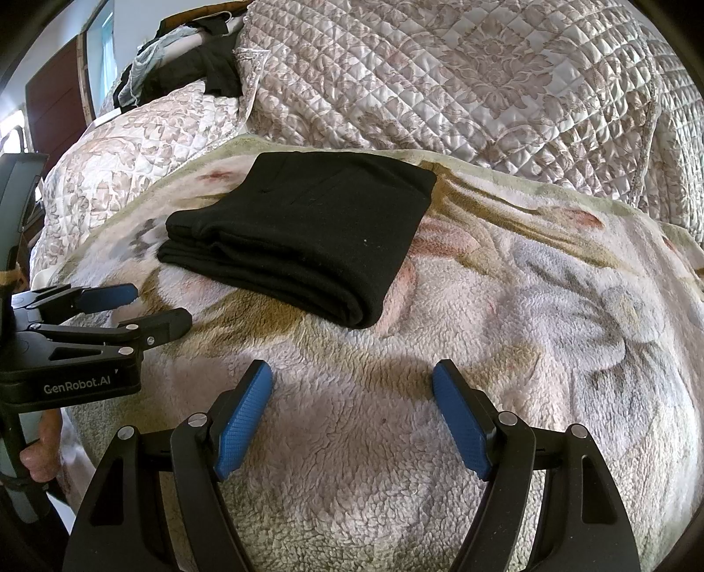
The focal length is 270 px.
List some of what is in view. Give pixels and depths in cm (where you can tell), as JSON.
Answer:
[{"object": "blanket", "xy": [550, 308], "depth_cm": 13.2}, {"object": "dark wooden headboard", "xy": [57, 97]}]

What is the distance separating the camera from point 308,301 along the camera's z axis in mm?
139

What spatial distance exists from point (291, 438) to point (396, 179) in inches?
8.16

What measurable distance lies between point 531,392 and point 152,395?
185 mm

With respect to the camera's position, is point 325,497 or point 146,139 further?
point 146,139

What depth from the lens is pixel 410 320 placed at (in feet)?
0.453

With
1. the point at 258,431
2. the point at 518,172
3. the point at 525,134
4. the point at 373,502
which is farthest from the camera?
the point at 518,172

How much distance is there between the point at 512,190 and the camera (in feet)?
0.920

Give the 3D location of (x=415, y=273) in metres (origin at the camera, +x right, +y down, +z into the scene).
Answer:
(0.041, -0.014, 0.166)

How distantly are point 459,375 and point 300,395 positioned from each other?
65 mm

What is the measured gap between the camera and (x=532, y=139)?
0.293m

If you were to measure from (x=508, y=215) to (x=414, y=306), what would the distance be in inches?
6.62

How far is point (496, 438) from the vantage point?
6.2 cm

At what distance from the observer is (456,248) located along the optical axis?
7.20 inches

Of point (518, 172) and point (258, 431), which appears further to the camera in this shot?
point (518, 172)

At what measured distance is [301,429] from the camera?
0.097m

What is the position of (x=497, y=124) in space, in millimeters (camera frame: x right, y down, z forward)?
(229, -264, 312)

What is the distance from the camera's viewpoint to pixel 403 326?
5.33 inches
